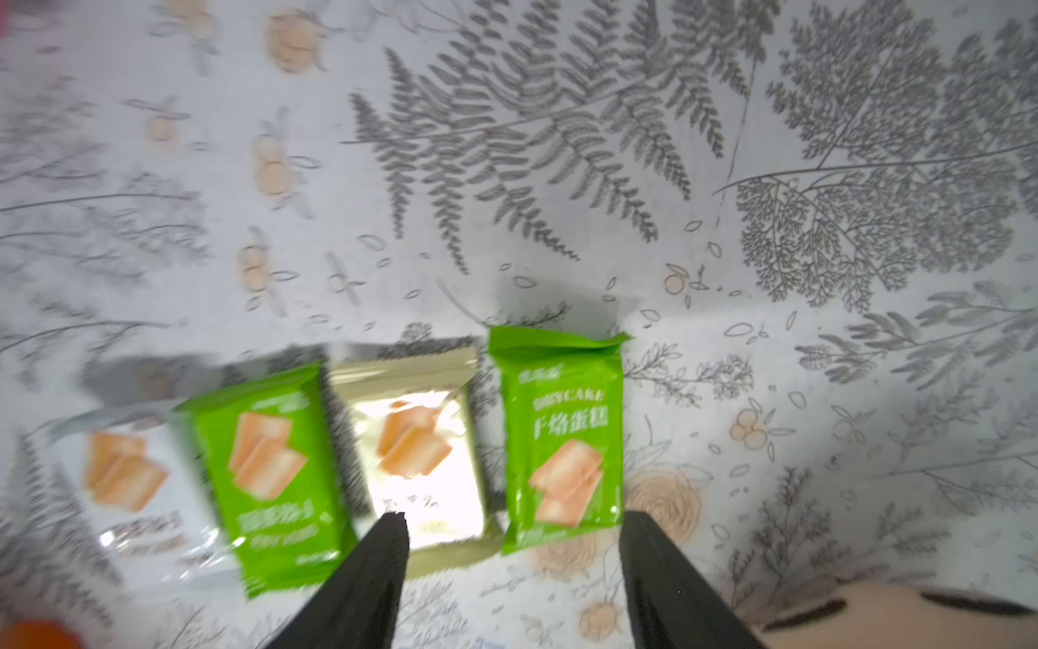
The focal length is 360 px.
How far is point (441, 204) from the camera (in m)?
0.137
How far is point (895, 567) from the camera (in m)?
0.162
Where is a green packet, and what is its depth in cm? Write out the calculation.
Location: (563, 439)
Endpoints: (551, 540), (558, 332)
Size in the image = √((558 - 551)² + (540 - 332)²) = 208 px
Real size ≈ 7.4 cm
Depth = focal length · real size / size in the image = 360 · 7.4 / 208 = 12.8 cm
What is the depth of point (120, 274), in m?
0.140
